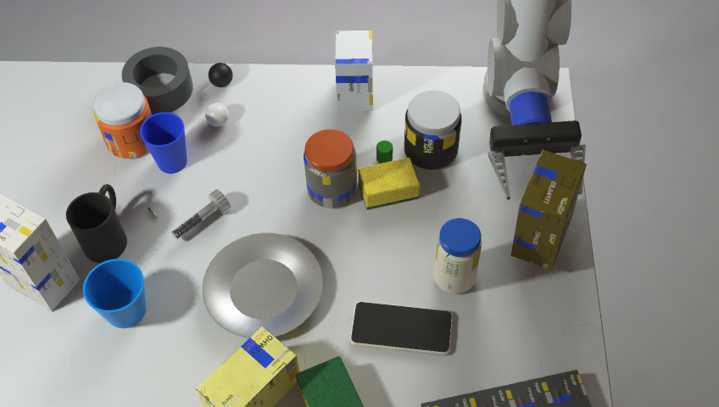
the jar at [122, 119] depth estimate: 141 centimeters.
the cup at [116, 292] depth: 134 centimeters.
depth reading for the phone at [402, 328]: 130 centimeters.
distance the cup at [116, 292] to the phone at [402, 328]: 43 centimeters.
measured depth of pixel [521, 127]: 135 centimeters.
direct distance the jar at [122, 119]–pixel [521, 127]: 62 centimeters.
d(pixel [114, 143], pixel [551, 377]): 77 centimeters.
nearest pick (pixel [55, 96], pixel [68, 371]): Pixel [68, 371].
